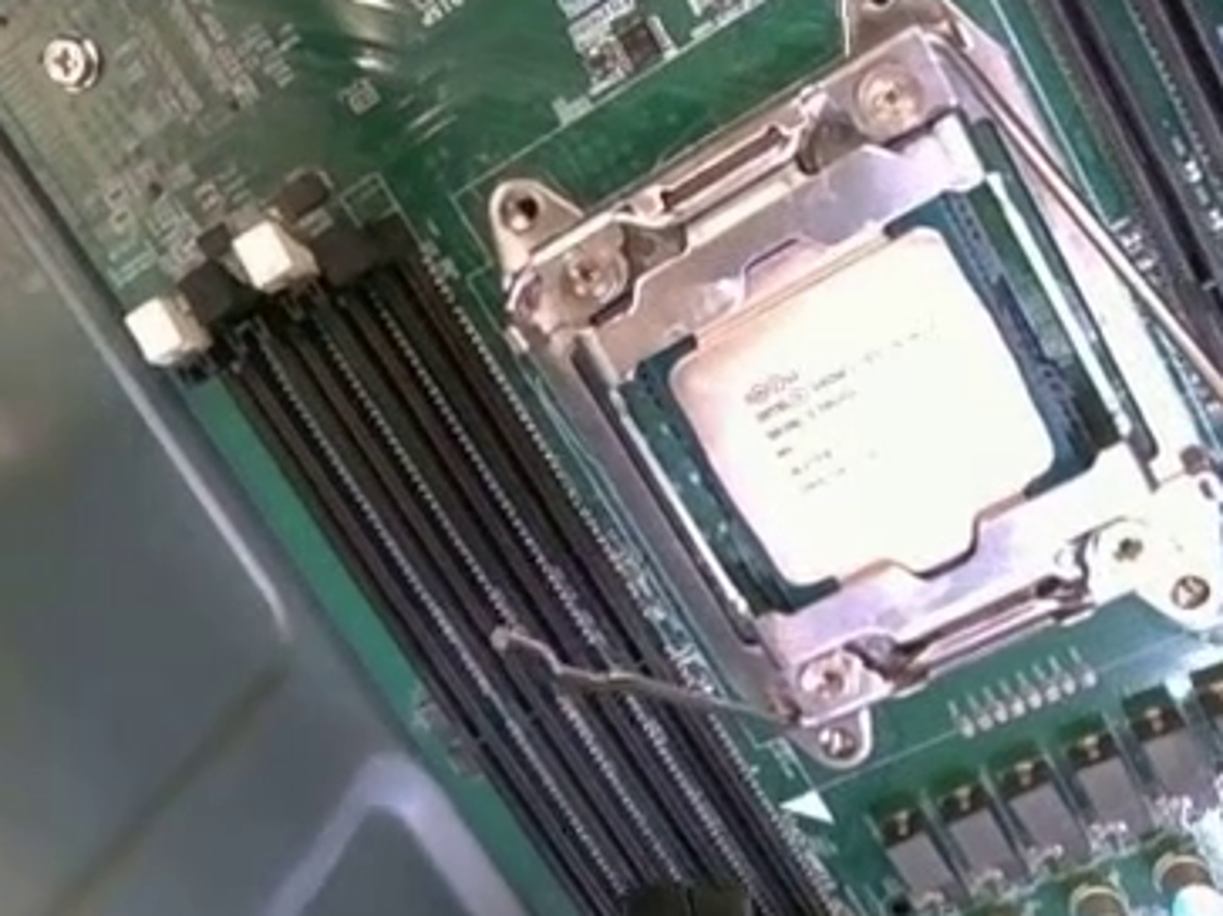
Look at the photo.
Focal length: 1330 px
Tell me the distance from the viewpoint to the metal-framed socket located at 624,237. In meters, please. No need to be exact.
approximately 0.18m
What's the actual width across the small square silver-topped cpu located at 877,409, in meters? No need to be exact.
approximately 0.04m
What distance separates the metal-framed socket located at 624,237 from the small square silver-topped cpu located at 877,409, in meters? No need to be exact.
approximately 0.04m
